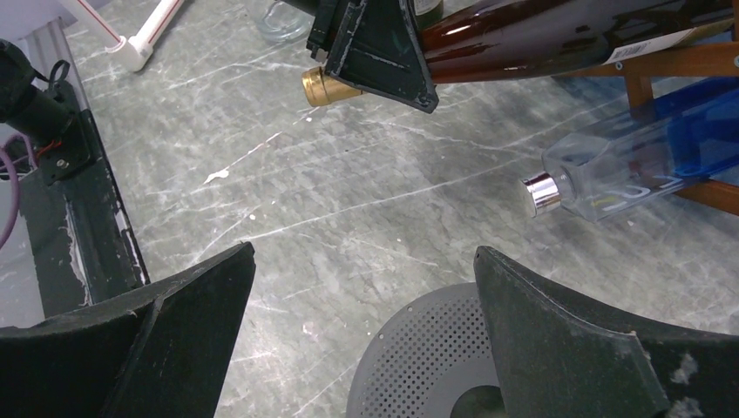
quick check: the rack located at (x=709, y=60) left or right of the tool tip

The answer is right.

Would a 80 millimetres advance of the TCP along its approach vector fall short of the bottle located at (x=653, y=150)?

Yes

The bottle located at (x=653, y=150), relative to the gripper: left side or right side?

That's right.

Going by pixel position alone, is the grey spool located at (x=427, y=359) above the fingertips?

No.

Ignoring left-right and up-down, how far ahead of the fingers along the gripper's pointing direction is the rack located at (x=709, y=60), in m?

0.155 metres ahead.

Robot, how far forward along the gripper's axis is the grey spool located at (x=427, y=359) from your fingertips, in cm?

Around 1.2 centimetres forward.

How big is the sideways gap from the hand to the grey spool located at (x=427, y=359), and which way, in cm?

4.3 centimetres to the right, more or less.

